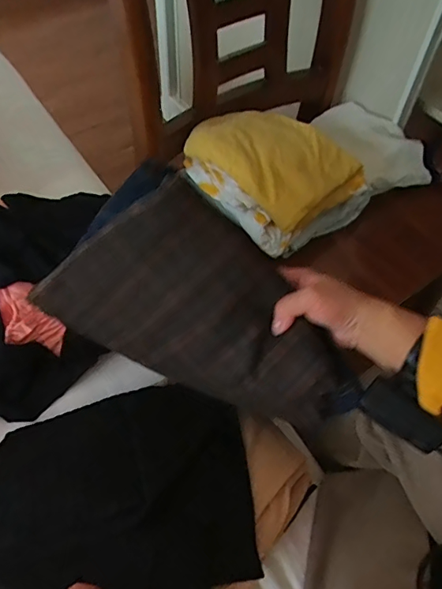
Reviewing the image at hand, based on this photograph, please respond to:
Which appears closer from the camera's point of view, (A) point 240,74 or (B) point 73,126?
(A) point 240,74

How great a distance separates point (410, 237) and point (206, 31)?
0.432 metres

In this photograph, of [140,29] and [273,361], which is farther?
[140,29]

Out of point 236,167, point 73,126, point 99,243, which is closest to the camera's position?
point 99,243

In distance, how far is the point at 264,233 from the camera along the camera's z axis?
27.41 inches

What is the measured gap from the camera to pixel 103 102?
1445 mm

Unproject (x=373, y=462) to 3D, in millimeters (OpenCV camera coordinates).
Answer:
(168, 184, 517)

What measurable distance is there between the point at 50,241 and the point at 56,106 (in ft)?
3.789

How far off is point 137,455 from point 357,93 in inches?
28.99

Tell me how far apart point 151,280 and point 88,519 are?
20.5 cm

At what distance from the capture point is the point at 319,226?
72.3cm

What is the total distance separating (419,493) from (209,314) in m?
0.267

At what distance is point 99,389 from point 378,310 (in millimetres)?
336

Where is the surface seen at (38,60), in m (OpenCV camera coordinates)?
(-0.683, -0.875, 1.759)

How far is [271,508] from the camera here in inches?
18.29

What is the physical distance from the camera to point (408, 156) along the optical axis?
79.0cm

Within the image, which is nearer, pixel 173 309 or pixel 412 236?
pixel 173 309

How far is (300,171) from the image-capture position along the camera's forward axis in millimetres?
701

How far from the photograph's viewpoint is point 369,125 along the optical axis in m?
0.821

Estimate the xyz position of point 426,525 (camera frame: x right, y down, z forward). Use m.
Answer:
(0.194, 0.218, 0.444)

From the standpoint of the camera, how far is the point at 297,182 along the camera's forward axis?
27.05 inches

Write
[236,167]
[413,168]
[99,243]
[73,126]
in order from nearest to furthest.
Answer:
[99,243], [236,167], [413,168], [73,126]

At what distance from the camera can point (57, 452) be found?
1.450 feet
